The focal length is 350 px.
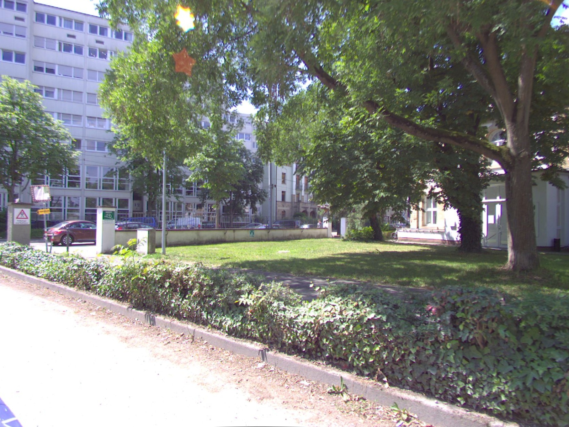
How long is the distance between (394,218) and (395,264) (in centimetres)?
227

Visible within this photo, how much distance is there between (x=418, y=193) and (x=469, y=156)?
6.47 ft

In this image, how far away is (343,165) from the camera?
11982 millimetres

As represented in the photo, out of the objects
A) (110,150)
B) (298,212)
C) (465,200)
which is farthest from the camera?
(298,212)

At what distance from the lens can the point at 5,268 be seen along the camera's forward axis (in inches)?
350

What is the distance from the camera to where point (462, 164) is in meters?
13.3

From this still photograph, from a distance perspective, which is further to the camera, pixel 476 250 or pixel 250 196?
pixel 250 196

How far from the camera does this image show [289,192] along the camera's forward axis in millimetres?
69962

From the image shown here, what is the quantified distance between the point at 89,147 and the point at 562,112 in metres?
48.0

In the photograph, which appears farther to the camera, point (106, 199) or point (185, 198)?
point (185, 198)

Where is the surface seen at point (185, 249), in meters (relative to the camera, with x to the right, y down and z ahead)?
(-4.30, 1.53, 15.08)

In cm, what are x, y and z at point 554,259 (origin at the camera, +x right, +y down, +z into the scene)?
(520, 86, 720)

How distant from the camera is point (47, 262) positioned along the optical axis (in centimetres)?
815

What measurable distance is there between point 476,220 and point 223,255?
28.9 ft

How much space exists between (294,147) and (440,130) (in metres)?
5.21

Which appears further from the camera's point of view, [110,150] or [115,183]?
[115,183]

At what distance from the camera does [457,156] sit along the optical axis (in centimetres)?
1228

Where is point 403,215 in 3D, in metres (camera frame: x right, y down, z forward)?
(3.77, 0.05, 11.59)

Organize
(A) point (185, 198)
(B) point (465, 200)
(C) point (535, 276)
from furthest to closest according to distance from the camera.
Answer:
(A) point (185, 198) > (B) point (465, 200) > (C) point (535, 276)

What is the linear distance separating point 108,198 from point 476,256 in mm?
40988

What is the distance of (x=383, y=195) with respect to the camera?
1114 centimetres

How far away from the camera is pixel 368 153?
41.0 feet

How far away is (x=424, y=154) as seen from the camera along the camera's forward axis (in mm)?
11590
